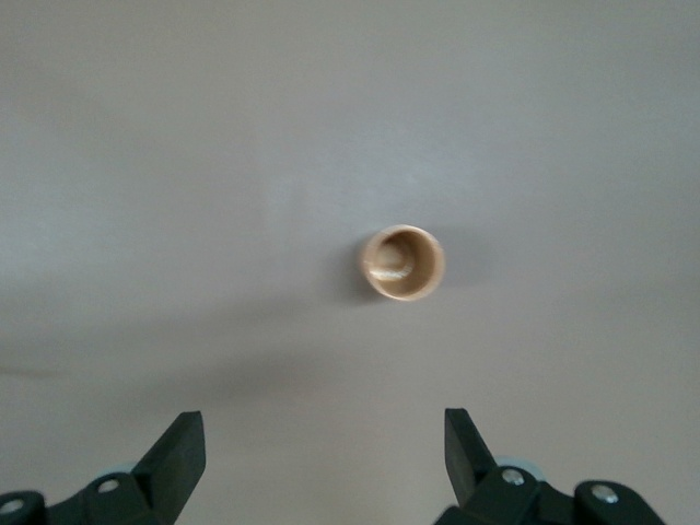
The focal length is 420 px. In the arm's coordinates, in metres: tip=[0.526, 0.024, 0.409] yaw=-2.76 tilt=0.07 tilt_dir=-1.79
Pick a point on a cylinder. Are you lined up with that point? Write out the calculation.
Cylinder: at (403, 263)
Going straight down, the gripper lands at: (329, 291)
Error right in the picture ≈ 0.097 m
Error up in the picture ≈ 0.038 m
Picture right, in the arm's axes = (cos(yaw), sin(yaw)) = (cos(-2.76), sin(-2.76)) = (-0.928, -0.372)
Picture up, in the arm's axes = (-sin(yaw), cos(yaw)) = (0.372, -0.928)
Move = error right × picture right + error up × picture up = 0.097 × (-0.928, -0.372) + 0.038 × (0.372, -0.928) = (-0.076, -0.071) m
New position = tip + move = (0.526, 0.024) + (-0.076, -0.071) = (0.450, -0.047) m
Length of the move = √((-0.076)² + (-0.071)²) = 0.104 m
Lined up (within 0.02 m)? 0.104 ≥ 0.02, so no
